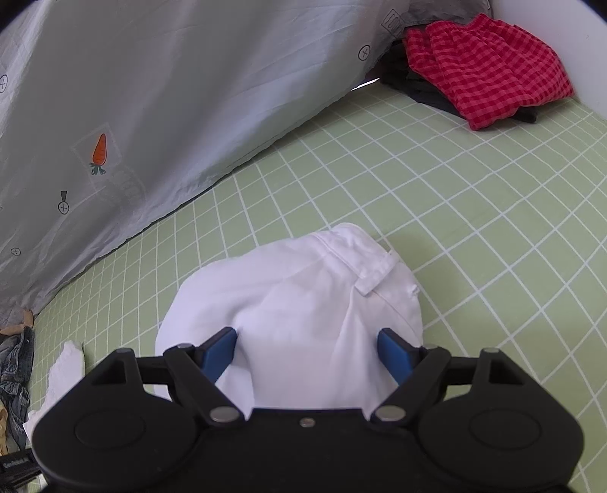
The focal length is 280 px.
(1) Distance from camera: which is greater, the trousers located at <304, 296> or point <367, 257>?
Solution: point <367, 257>
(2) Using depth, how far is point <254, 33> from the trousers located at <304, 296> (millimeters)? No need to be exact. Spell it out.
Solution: three hundred fifty-five millimetres
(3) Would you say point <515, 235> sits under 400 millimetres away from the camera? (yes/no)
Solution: yes
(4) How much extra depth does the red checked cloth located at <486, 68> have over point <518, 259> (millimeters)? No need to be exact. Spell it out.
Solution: sixty-two millimetres
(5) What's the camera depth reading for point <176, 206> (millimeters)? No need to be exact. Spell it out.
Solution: four hundred thirteen millimetres
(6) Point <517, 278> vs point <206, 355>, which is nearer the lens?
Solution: point <206, 355>
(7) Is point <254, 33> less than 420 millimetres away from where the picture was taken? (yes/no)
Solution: yes
